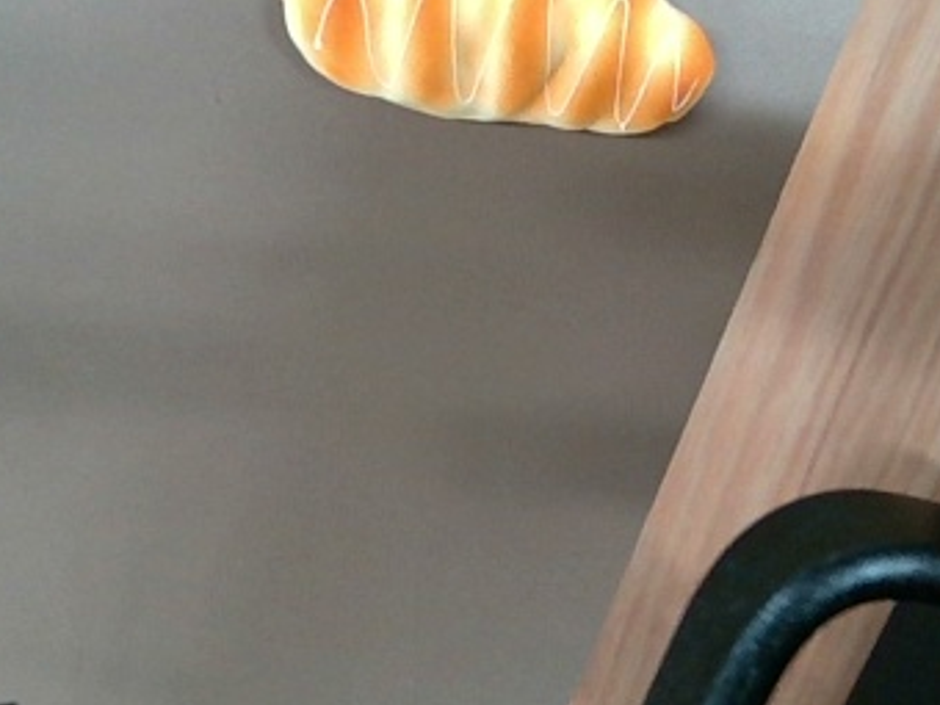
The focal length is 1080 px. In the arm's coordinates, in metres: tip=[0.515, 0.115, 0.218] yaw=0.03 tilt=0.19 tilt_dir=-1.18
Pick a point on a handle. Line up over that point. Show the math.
Handle: pixel (905, 695)
Spot straight below the gripper: (328, 258)
Offset right in the picture ≈ 0.073 m
Offset up in the picture ≈ 0.013 m, after correcting for the viewing angle (in raw pixels, the point is below the landing spot)
Picture right, in the arm's axes = (cos(yaw), sin(yaw)) = (cos(0.03), sin(0.03)) = (1.000, 0.030)
Picture up, in the arm's axes = (-sin(yaw), cos(yaw)) = (-0.030, 1.000)
Move = offset right * picture right + offset up * picture up = 0.073 * (1.000, 0.030) + 0.013 * (-0.030, 1.000) = (0.073, 0.015) m
New position = tip + move = (0.515, 0.115) + (0.073, 0.015) = (0.588, 0.130) m
Length of the move = sqrt(0.073^2 + 0.015^2) = 0.075 m
Lined up already (within 0.02 m)? 0.075 >= 0.02, so no
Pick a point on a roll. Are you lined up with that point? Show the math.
Roll: pixel (501, 20)
Spot straight below the gripper: (328, 258)
Offset right in the picture ≈ 0.053 m
Offset up in the picture ≈ 0.081 m
Picture right, in the arm's axes = (cos(yaw), sin(yaw)) = (cos(0.03), sin(0.03)) = (1.000, 0.030)
Picture up, in the arm's axes = (-sin(yaw), cos(yaw)) = (-0.030, 1.000)
Move = offset right * picture right + offset up * picture up = 0.053 * (1.000, 0.030) + 0.081 * (-0.030, 1.000) = (0.051, 0.083) m
New position = tip + move = (0.515, 0.115) + (0.051, 0.083) = (0.566, 0.198) m
Length of the move = sqrt(0.051^2 + 0.083^2) = 0.097 m
Lined up (within 0.02 m)? 0.097 >= 0.02, so no
